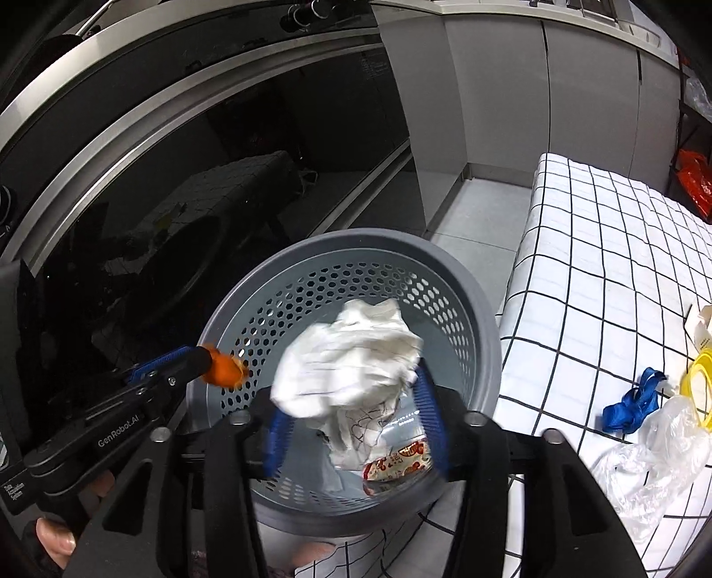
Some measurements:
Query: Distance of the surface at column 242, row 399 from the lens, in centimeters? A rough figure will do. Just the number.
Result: 26
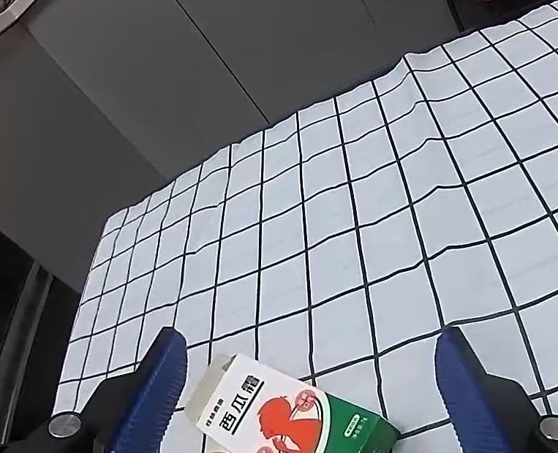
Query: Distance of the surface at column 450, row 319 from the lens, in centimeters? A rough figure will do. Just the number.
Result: 21
